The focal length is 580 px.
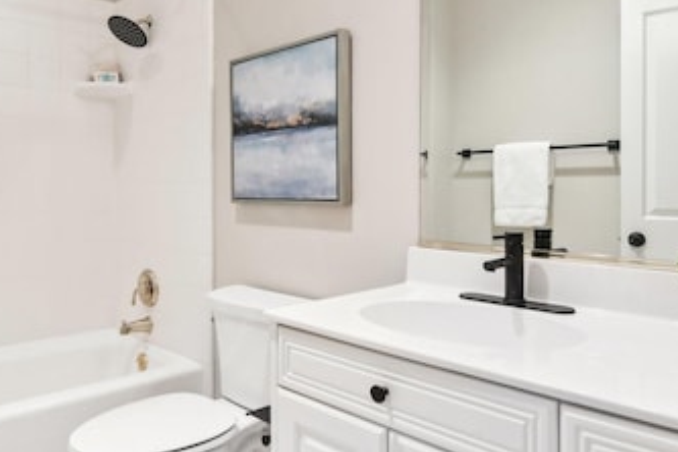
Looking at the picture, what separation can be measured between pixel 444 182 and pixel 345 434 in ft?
2.38

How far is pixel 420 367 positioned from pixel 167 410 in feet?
3.23

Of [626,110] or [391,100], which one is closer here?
[626,110]

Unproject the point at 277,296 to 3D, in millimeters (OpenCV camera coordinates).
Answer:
(-215, 231, 1936)

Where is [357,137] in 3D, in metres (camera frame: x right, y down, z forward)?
(0.04, -0.27, 1.75)

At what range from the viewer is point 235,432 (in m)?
1.66

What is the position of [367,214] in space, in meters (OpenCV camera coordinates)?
(0.07, -0.04, 1.74)

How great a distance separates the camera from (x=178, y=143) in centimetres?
230

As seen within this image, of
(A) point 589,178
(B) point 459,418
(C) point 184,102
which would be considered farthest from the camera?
(C) point 184,102

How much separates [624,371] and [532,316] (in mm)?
376

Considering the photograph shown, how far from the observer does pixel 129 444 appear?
1481mm

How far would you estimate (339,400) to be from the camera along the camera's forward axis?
115 centimetres

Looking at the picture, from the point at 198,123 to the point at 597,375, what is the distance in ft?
5.54

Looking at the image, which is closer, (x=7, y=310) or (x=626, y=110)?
(x=626, y=110)

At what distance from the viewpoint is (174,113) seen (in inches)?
91.0

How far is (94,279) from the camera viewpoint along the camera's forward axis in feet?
8.53

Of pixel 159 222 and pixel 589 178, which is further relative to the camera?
pixel 159 222

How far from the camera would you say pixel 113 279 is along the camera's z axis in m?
2.66

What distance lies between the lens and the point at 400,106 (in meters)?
1.65

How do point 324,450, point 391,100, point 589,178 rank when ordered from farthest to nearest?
point 391,100 > point 589,178 > point 324,450

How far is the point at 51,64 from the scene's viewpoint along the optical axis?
2397 millimetres

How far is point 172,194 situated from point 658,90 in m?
1.72

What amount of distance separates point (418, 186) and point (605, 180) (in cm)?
43
